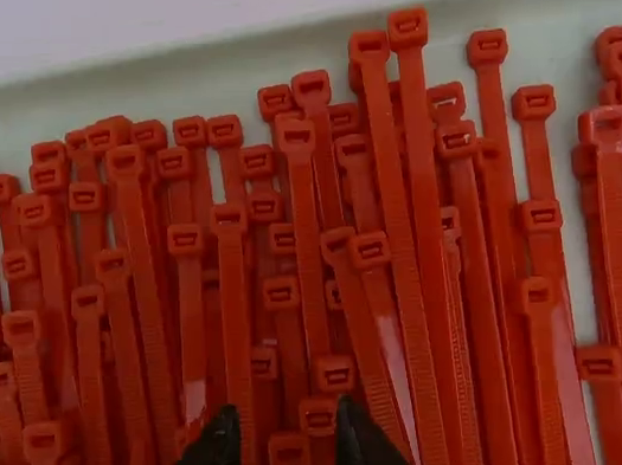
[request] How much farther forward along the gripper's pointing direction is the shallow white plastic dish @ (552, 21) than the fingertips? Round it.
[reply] 7 centimeters
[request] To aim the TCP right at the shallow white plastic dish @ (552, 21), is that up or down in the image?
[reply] Up
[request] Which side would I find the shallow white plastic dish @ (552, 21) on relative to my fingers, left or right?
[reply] Right
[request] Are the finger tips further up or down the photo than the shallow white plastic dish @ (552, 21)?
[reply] Down
